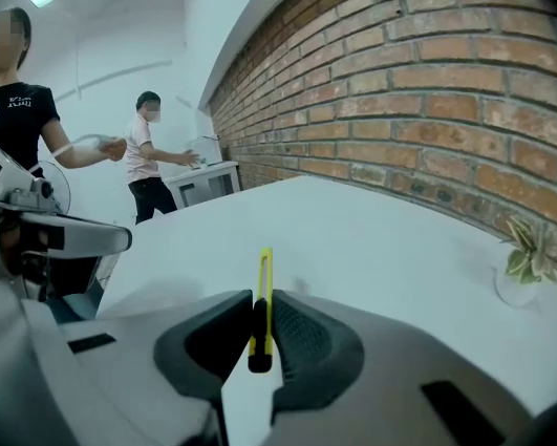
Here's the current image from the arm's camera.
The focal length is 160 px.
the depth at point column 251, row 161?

101.0 cm

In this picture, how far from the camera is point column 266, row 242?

25.0 cm

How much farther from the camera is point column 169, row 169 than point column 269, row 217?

130.7 cm

